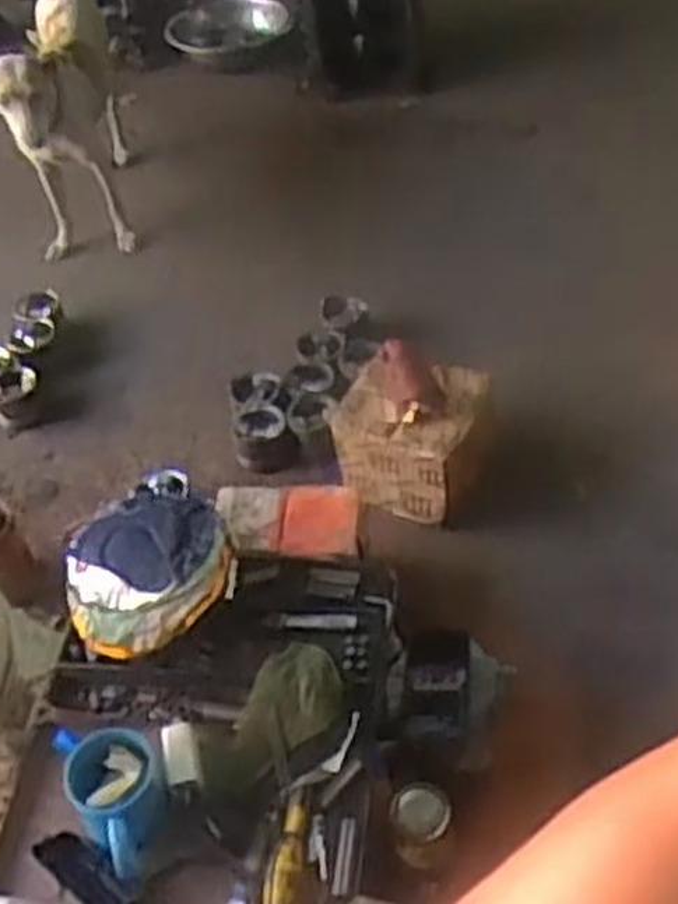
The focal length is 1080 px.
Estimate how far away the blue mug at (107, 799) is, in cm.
104.0
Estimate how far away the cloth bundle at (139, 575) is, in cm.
118.8
